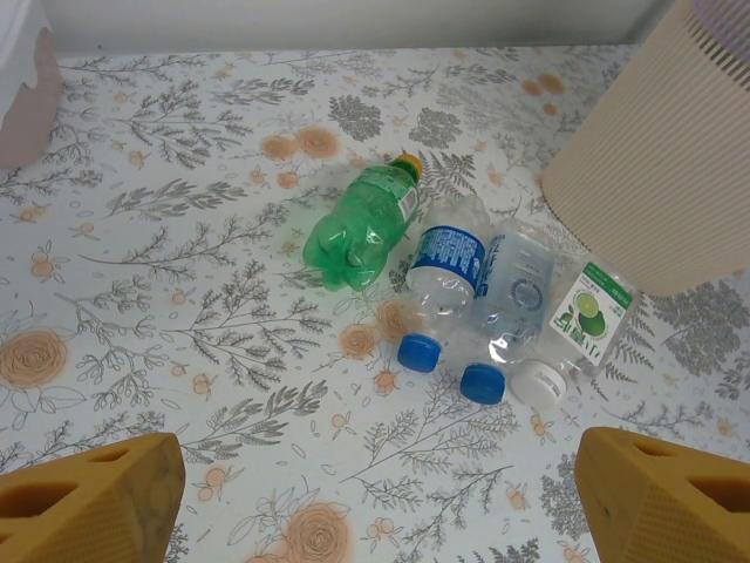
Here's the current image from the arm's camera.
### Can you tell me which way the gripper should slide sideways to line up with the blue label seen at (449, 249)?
right

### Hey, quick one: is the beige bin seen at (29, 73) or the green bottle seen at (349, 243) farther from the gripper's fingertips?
beige bin

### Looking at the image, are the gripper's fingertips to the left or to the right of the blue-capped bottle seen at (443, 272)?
left

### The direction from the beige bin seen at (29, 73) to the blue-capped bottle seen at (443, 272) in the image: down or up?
down

